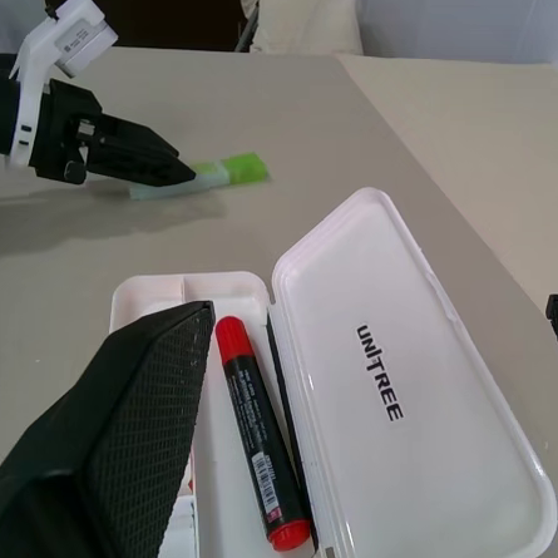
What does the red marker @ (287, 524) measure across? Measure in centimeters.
1.8 cm wide.
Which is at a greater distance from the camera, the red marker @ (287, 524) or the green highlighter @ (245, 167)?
Probably the green highlighter.
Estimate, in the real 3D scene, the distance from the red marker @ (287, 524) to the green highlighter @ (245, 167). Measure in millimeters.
Looks like 310 mm.
